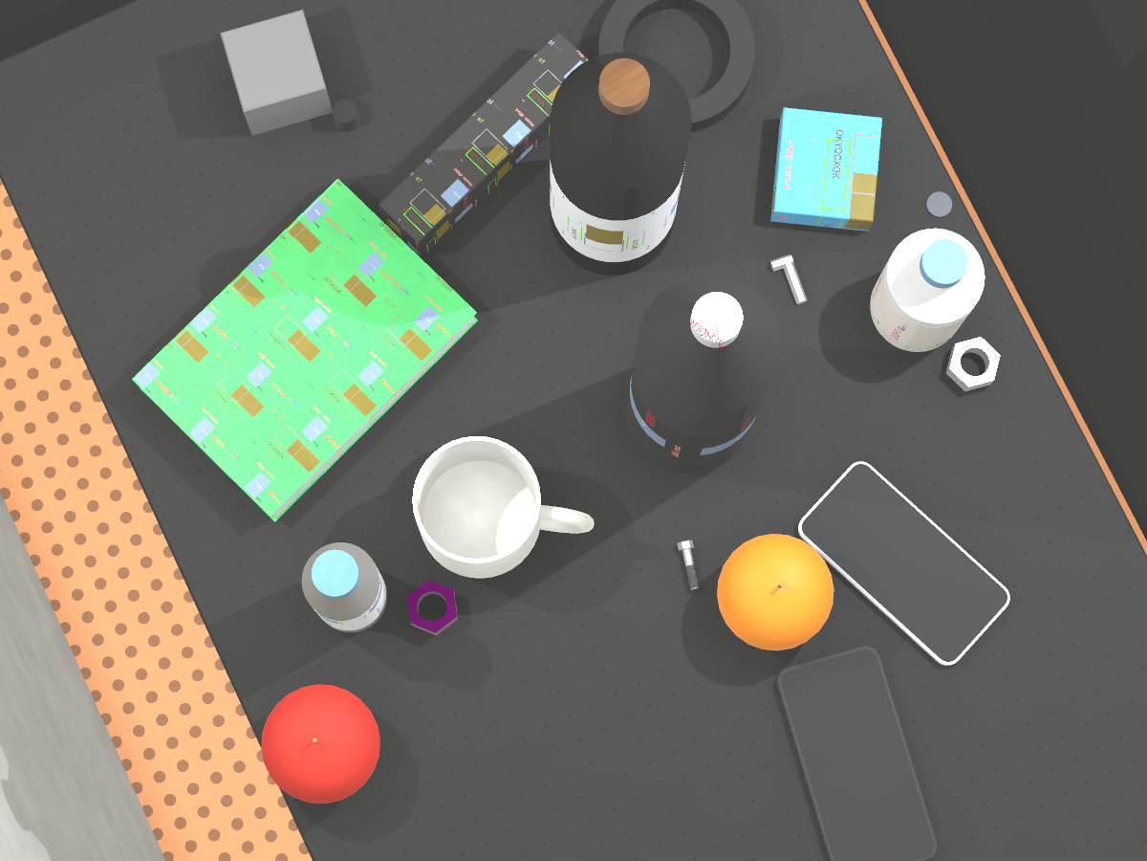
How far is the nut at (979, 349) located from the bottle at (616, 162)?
Roughly 1.2 ft
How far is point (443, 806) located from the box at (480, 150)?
Roughly 1.5 ft
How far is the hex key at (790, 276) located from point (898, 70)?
Roughly 3.1 ft
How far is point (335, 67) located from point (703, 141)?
Roughly 0.9 ft
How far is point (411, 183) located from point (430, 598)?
Roughly 0.9 ft
